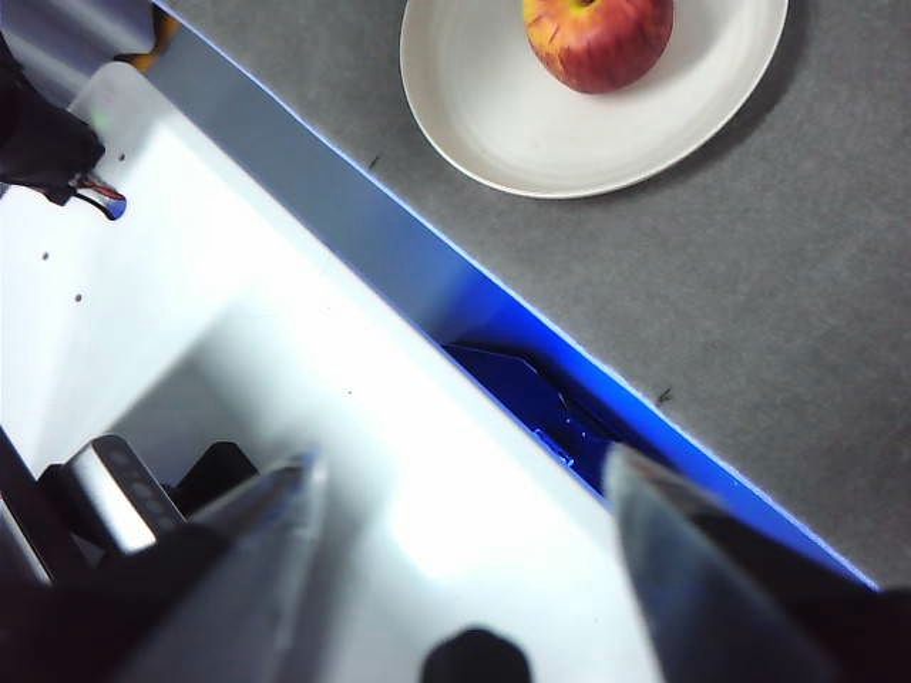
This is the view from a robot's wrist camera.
Question: Is the tool tip left of the apple? Answer yes or no.
Answer: Yes.

Question: How far away from the fingertips is the plate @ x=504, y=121 in meters?
Answer: 0.275 m.

Question: As viewed from the wrist camera, by how much is the apple above or below the gripper's line in meters?
Answer: 0.092 m up.

Question: Compute the depth of the apple in camera coordinates. [meters]
Answer: 0.306 m.

